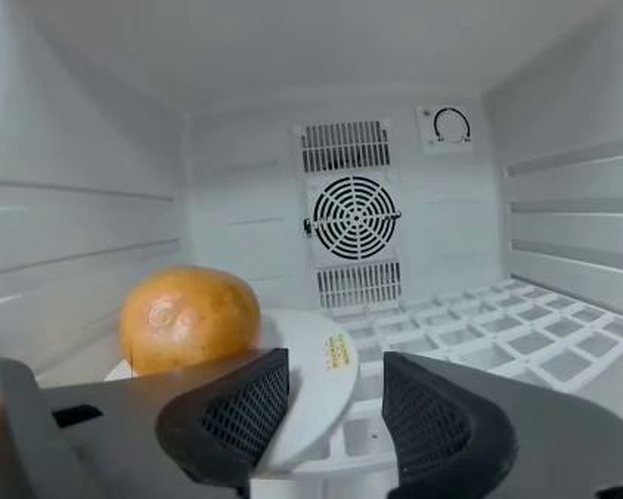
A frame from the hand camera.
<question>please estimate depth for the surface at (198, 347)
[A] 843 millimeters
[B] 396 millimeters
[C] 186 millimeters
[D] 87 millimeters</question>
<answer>[D]</answer>
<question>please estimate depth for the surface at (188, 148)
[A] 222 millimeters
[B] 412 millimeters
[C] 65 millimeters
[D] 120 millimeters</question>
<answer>[A]</answer>
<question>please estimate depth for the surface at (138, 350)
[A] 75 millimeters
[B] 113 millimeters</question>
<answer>[A]</answer>
